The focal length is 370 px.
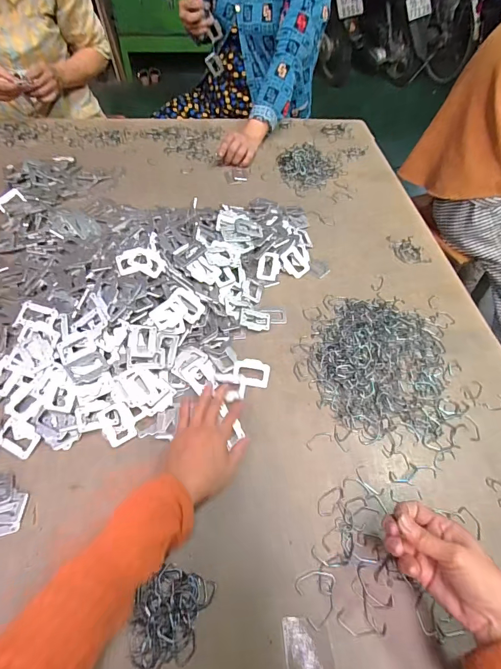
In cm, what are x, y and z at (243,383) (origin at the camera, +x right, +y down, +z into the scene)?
(-1.1, 6.9, 52.4)

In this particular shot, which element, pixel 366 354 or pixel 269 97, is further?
pixel 269 97

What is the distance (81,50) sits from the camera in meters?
1.09

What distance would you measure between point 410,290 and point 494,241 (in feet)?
1.52

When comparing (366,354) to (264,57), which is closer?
(366,354)

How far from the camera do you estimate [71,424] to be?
0.47 m

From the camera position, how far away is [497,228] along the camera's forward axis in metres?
0.93

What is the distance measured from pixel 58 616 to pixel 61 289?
0.44 m

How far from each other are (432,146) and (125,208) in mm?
799

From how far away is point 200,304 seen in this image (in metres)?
0.56

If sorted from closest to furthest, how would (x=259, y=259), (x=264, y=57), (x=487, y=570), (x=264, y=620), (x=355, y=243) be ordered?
(x=487, y=570)
(x=264, y=620)
(x=259, y=259)
(x=355, y=243)
(x=264, y=57)

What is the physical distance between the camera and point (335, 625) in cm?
37.4

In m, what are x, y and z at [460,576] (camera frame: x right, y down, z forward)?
(0.182, 0.210, 0.319)

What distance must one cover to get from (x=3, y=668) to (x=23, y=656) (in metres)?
0.01

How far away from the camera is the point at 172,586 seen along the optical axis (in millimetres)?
382

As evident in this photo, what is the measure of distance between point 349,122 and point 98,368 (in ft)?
3.29

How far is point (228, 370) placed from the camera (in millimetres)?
540

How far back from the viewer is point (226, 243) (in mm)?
647

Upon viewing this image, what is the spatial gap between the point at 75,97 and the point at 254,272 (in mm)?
985

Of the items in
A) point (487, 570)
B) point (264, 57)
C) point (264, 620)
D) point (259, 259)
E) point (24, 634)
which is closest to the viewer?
point (24, 634)

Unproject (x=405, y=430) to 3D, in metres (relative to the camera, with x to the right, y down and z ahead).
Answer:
(0.213, 0.132, 0.506)

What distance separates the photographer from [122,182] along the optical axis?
0.84 metres

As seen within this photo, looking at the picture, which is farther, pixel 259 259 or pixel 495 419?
pixel 259 259
